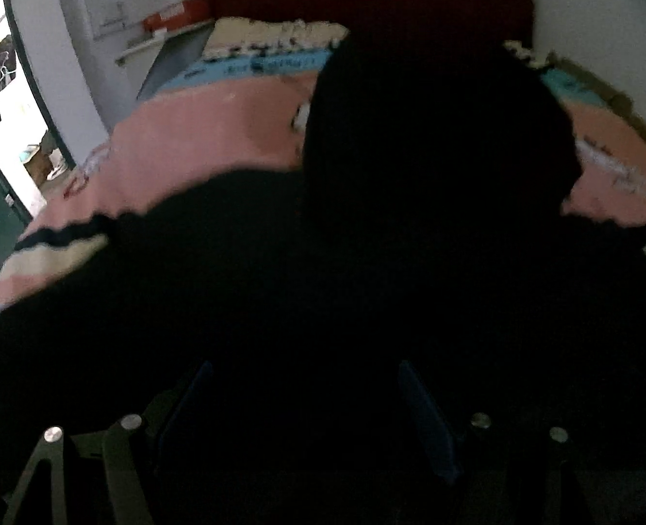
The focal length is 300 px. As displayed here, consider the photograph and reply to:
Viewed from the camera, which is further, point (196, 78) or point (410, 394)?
point (196, 78)

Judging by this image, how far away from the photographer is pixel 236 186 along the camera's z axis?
18.0 centimetres

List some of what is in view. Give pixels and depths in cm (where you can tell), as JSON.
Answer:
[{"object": "bright doorway", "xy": [9, 100]}, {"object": "large black hooded garment", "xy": [335, 270], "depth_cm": 15.1}, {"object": "wall shelf", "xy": [165, 32]}]

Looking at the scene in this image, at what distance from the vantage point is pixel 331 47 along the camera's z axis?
0.770 metres

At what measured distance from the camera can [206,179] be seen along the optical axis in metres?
0.183

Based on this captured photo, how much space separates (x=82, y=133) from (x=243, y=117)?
0.893 metres

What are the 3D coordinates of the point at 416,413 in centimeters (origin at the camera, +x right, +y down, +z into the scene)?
(3.3, 5.2, 9.0)

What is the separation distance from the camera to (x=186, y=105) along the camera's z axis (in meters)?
0.497

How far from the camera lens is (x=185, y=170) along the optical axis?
30.4cm

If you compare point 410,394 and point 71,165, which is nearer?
point 410,394

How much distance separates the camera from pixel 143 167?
0.323 m

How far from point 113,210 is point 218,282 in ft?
0.713

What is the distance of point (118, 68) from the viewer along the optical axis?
2.457 feet

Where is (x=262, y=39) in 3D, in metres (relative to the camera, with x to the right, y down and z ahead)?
(-0.212, -0.856, 0.886)

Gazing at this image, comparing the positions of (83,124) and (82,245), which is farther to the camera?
(83,124)

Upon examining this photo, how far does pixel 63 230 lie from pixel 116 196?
81 mm

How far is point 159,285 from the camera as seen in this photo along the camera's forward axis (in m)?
0.138

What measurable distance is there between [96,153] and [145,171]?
0.234 meters
